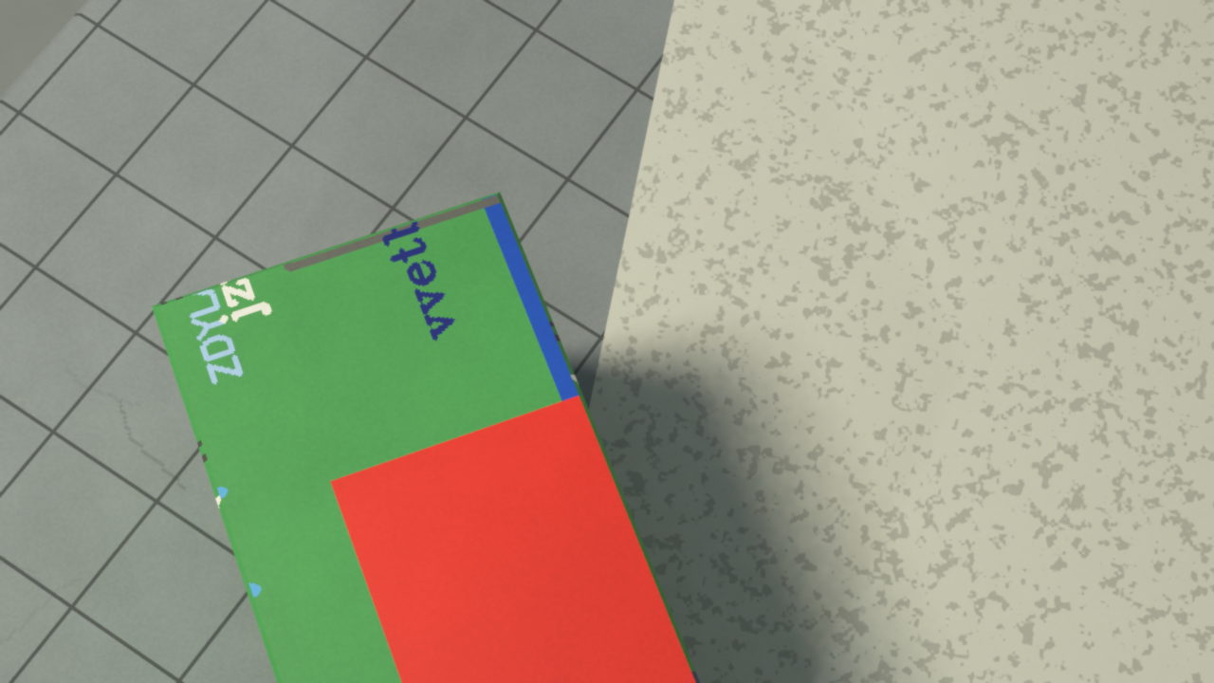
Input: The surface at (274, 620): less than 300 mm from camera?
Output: no
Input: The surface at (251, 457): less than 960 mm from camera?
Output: yes
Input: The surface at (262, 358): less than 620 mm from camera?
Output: yes
